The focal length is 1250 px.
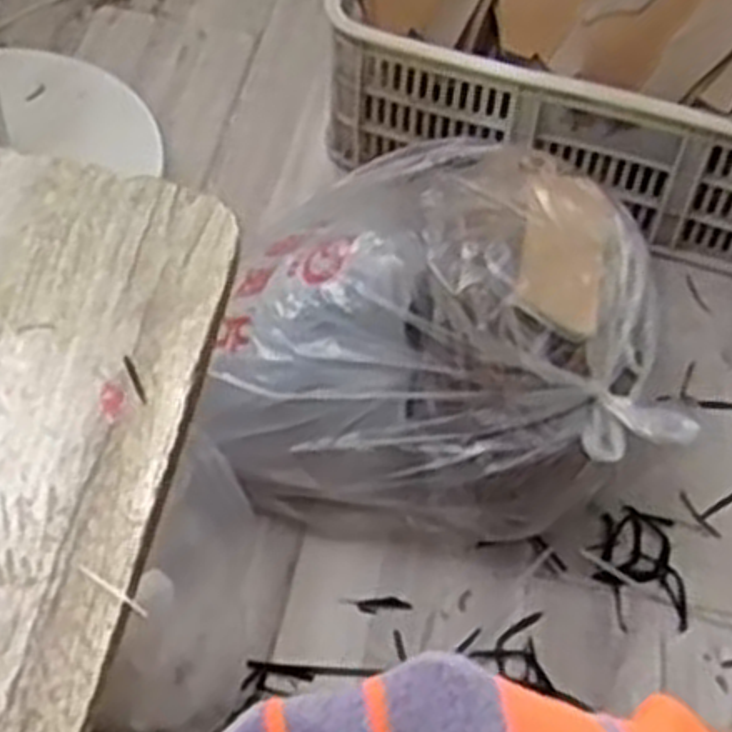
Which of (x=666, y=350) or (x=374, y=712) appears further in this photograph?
(x=666, y=350)

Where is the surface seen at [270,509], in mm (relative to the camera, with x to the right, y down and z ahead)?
(-84, 126, 1118)

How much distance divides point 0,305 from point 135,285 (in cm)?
6.2

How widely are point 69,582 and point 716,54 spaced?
904mm

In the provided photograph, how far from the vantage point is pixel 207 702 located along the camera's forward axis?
0.96 metres

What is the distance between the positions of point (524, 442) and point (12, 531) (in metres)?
0.55

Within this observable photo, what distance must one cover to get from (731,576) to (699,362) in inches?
9.25

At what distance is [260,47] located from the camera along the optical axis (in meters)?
1.51

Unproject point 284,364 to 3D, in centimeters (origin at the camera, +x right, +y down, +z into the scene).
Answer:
(-6.5, -0.2, 100.3)

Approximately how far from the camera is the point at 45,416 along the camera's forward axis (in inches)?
21.59

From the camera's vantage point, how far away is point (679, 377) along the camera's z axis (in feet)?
4.11

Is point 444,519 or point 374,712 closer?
point 374,712

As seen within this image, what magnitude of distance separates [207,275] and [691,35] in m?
0.77

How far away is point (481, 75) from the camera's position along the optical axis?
1220 millimetres

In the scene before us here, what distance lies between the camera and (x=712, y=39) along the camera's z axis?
119.5cm

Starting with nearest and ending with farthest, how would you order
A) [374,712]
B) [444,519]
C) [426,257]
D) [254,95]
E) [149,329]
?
[374,712] → [149,329] → [426,257] → [444,519] → [254,95]

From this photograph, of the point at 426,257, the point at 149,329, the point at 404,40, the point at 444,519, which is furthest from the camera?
the point at 404,40

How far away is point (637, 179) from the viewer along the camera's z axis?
4.197 feet

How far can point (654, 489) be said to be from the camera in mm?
1154

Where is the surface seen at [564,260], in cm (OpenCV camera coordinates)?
(15.7, -8.3, 98.9)

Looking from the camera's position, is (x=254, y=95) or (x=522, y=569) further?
(x=254, y=95)

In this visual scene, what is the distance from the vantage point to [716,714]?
41.94 inches

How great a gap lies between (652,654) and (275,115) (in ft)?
2.44
